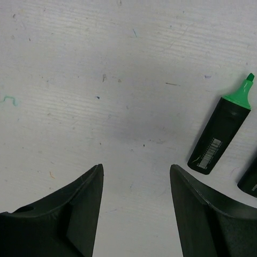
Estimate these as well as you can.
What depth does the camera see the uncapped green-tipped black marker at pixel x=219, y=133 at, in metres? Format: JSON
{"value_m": 0.183}

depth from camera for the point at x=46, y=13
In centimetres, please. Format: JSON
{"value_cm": 19.4}

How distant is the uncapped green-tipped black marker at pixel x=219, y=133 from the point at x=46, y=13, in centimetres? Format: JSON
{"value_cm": 19.1}

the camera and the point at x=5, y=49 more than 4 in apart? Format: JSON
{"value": true}

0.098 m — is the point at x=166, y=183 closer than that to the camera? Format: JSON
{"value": false}

